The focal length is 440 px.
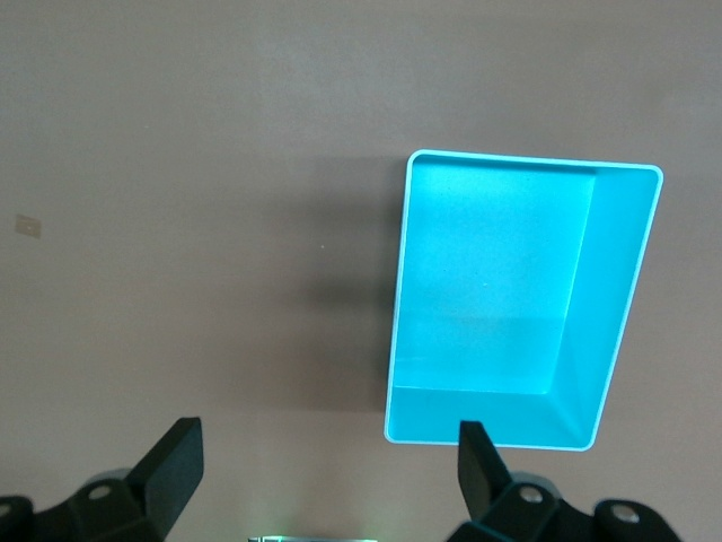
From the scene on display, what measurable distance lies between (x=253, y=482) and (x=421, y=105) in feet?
1.833

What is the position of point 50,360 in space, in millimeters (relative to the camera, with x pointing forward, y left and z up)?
(570, 414, -116)

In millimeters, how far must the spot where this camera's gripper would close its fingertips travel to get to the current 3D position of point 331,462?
504

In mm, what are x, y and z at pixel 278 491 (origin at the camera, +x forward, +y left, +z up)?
(636, 125, -321)

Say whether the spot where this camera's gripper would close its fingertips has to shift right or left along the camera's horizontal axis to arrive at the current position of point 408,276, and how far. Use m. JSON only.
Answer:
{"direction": "right", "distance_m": 0.066}

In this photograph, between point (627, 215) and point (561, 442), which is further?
point (561, 442)

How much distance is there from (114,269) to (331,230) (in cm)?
27.2

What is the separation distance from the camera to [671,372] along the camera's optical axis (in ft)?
1.900

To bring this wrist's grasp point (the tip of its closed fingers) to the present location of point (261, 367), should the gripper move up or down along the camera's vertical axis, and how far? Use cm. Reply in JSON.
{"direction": "down", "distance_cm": 6.5}

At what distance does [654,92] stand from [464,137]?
213 millimetres

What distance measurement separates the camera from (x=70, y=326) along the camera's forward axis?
0.556m

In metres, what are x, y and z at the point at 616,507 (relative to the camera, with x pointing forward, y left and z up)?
(0.099, -0.058, -0.054)

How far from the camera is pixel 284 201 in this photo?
51.0 centimetres

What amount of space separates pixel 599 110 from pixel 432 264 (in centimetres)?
25.2

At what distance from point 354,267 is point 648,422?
1.530 feet

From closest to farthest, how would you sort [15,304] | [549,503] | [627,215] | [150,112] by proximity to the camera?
[549,503]
[627,215]
[150,112]
[15,304]

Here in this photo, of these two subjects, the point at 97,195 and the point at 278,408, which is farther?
the point at 278,408

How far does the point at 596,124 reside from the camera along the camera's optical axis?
486mm

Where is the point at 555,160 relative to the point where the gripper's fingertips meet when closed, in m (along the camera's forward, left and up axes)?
(0.229, -0.184, 0.161)

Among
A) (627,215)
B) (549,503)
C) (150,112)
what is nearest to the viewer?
(549,503)

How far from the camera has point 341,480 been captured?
63.0 centimetres

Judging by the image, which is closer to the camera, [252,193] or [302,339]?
[252,193]

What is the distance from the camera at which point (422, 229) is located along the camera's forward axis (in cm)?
52.0

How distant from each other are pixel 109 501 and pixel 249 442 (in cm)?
54.7

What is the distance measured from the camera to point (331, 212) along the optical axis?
0.514 meters

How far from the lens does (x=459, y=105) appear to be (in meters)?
0.479

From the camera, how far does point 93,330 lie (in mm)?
558
